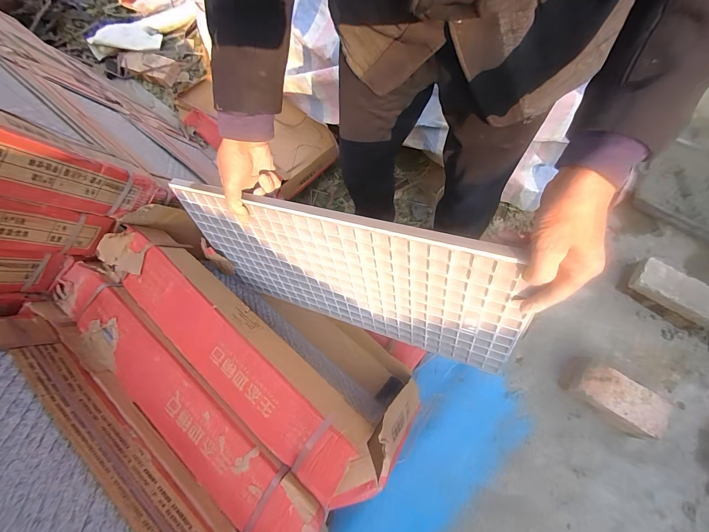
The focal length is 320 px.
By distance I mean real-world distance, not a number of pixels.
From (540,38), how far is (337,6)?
30.6 cm

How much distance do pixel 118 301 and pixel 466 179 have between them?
72.0cm

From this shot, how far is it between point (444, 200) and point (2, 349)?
89.2cm

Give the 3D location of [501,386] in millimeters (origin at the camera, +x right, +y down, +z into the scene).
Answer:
(478, 392, 1033)

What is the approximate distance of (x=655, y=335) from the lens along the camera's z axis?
1080 millimetres

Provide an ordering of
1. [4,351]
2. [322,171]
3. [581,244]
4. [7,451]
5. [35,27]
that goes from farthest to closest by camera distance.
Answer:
[35,27], [322,171], [4,351], [7,451], [581,244]

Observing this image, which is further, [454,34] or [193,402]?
[193,402]

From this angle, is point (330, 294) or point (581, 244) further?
point (330, 294)

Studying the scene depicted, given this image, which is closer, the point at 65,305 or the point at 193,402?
the point at 193,402

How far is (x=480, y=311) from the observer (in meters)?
0.44

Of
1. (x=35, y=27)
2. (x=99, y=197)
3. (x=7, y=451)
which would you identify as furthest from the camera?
(x=35, y=27)

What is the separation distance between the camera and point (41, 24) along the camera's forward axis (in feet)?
4.85

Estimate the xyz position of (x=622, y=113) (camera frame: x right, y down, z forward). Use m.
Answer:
(0.226, -0.129, 0.267)

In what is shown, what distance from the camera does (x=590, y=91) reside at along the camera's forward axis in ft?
1.03

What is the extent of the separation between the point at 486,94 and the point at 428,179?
839 mm

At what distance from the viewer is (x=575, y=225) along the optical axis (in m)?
0.29

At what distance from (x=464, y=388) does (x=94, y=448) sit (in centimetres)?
93.0

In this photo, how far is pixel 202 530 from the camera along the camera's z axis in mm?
408

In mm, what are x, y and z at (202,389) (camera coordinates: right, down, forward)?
(-238, 193, 497)

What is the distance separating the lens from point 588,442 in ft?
3.17

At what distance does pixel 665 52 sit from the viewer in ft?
0.82

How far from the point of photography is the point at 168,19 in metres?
1.56

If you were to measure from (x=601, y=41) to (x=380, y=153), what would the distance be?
19.55 inches
